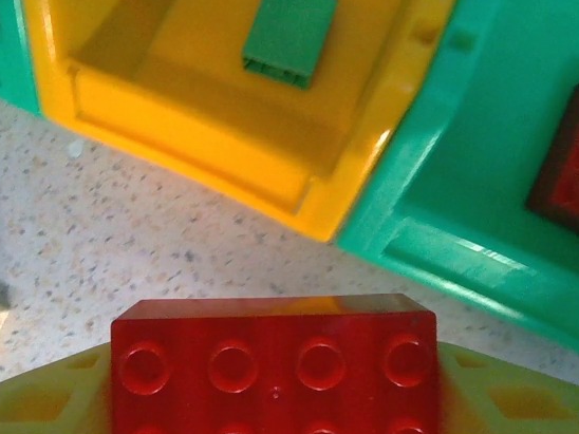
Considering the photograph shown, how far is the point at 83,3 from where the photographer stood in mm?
136

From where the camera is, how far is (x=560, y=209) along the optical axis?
0.166 meters

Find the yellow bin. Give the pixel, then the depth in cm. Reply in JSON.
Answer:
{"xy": [187, 113], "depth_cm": 14.0}

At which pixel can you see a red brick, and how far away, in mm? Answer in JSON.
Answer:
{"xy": [274, 379], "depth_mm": 77}

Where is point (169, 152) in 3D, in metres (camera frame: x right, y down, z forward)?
(-0.044, -0.024, 0.149)

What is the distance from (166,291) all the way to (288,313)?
4.40 inches

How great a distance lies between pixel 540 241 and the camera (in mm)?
179

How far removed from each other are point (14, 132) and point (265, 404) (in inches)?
7.05

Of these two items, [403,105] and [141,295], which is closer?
[403,105]

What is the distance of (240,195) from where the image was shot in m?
0.151

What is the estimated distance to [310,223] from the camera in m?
0.147

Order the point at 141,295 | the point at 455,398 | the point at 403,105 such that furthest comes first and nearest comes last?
1. the point at 141,295
2. the point at 403,105
3. the point at 455,398

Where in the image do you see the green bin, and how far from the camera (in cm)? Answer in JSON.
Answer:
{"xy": [462, 147], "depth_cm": 18.5}

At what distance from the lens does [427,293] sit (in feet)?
0.590

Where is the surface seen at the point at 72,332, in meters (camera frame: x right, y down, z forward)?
(-0.093, 0.050, 0.173)

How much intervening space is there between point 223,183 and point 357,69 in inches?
3.41

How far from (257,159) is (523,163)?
12.2 centimetres

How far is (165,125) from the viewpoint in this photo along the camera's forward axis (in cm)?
14.4

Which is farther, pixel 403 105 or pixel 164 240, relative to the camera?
pixel 164 240

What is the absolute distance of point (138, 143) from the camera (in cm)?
14.9
